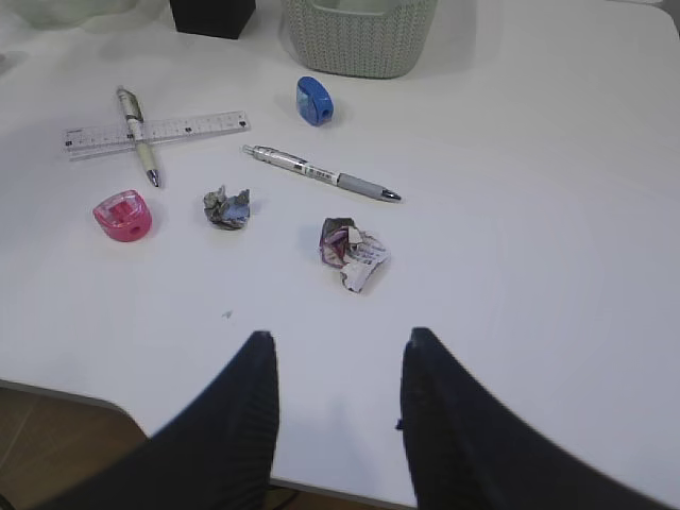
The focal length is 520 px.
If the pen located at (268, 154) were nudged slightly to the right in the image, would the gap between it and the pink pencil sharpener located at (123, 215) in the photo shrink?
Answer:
no
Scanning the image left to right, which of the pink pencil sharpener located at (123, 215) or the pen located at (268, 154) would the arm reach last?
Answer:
the pen
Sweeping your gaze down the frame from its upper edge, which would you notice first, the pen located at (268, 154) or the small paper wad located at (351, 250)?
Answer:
the pen
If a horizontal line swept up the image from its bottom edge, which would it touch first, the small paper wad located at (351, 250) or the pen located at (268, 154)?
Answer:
the small paper wad
